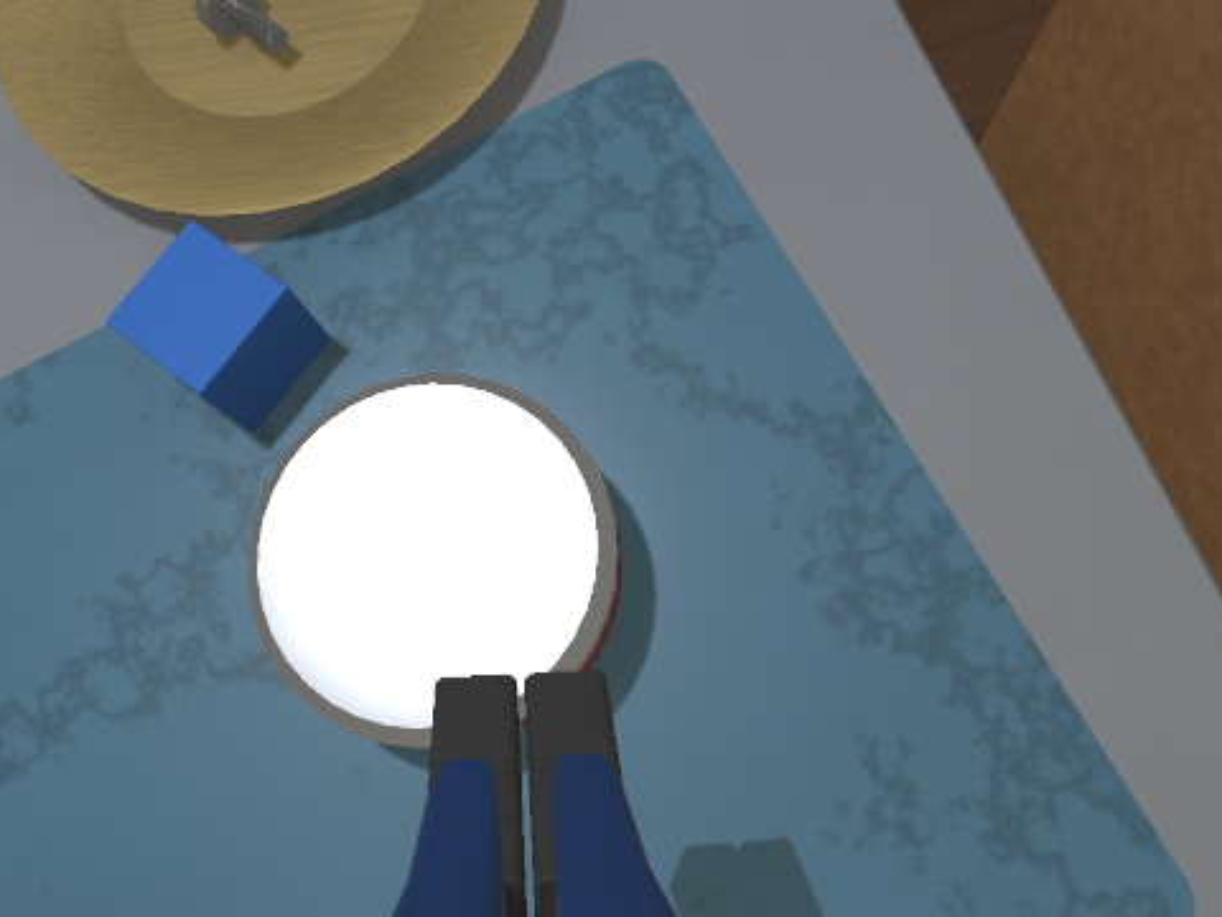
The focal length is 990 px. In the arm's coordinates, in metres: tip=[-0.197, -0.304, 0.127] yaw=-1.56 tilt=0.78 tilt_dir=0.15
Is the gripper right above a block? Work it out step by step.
Block: at (220, 327)
Where the gripper would land if lowered straight down: (585, 722)
Gap right in the picture ≈ -0.081 m
Gap up in the picture ≈ 0.096 m
Picture right, in the arm's axes = (cos(yaw), sin(yaw)) = (cos(-1.56), sin(-1.56)) = (0.011, -1.000)
Picture up, in the arm's axes = (-sin(yaw), cos(yaw)) = (1.000, 0.011)
Move = gap right · picture right + gap up · picture up = -0.081 · (0.011, -1.000) + 0.096 · (1.000, 0.011) = (0.095, 0.082) m
Goal = tip + move = (-0.197, -0.304) + (0.095, 0.082) = (-0.102, -0.222) m
Length of the move = √(0.095² + 0.082²) = 0.125 m
Lined up (within 0.02 m)? 0.125 ≥ 0.02, so no
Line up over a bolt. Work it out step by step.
Bolt: at (240, 19)
Where the gripper would land if lowered straight down: (585, 722)
Gap right in the picture ≈ -0.087 m
Gap up in the picture ≈ 0.200 m
Picture right, in the arm's axes = (cos(yaw), sin(yaw)) = (cos(-1.56), sin(-1.56)) = (0.011, -1.000)
Picture up, in the arm's axes = (-sin(yaw), cos(yaw)) = (1.000, 0.011)
Move = gap right · picture right + gap up · picture up = -0.087 · (0.011, -1.000) + 0.200 · (1.000, 0.011) = (0.199, 0.089) m
Goal = tip + move = (-0.197, -0.304) + (0.199, 0.089) = (0.002, -0.215) m
Length of the move = √(0.199² + 0.089²) = 0.218 m
Lined up before the move (within 0.02 m)? 0.218 ≥ 0.02, so no
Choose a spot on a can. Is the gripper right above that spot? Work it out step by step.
Can: at (431, 551)
Where the gripper would land if lowered straight down: (585, 722)
Gap right in the picture ≈ -0.030 m
Gap up in the picture ≈ 0.037 m
Picture right, in the arm's axes = (cos(yaw), sin(yaw)) = (cos(-1.56), sin(-1.56)) = (0.011, -1.000)
Picture up, in the arm's axes = (-sin(yaw), cos(yaw)) = (1.000, 0.011)
Move = gap right · picture right + gap up · picture up = -0.030 · (0.011, -1.000) + 0.037 · (1.000, 0.011) = (0.037, 0.030) m
Goal = tip + move = (-0.197, -0.304) + (0.037, 0.030) = (-0.160, -0.274) m
Length of the move = √(0.037² + 0.030²) = 0.048 m
Lined up (within 0.02 m)? 0.048 ≥ 0.02, so no
